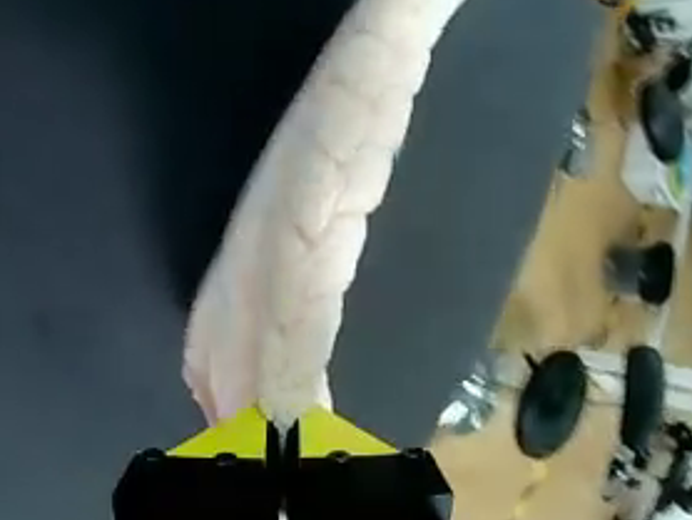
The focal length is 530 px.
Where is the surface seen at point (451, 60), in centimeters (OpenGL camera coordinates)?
(12.2, 21.9, -54.8)

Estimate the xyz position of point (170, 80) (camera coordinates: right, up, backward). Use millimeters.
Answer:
(-144, 149, -400)

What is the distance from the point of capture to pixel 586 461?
1.928 m

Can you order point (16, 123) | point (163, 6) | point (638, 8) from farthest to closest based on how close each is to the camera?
point (638, 8), point (163, 6), point (16, 123)

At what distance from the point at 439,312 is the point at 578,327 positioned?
4.840 feet

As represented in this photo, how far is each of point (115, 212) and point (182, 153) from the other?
74mm

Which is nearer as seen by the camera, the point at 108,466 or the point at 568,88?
the point at 108,466

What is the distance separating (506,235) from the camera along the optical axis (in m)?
0.592

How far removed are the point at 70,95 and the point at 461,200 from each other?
0.400 m

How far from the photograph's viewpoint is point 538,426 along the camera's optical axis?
48.50 inches

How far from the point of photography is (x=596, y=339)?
6.085ft

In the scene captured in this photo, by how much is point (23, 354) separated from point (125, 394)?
0.295 ft

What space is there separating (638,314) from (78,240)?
87.33 inches

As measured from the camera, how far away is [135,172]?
0.390 meters

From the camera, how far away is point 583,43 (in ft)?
2.223

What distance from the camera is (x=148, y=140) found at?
39.4 cm

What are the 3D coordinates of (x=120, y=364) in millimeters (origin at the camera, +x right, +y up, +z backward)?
(-179, -87, -389)

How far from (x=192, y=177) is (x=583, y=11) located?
64.4 centimetres

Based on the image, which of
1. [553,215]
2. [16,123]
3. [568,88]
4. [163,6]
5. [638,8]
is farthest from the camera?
[638,8]

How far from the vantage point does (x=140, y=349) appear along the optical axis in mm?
397

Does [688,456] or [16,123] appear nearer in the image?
[16,123]

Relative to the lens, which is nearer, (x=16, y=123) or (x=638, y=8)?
(x=16, y=123)

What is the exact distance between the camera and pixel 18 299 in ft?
1.138
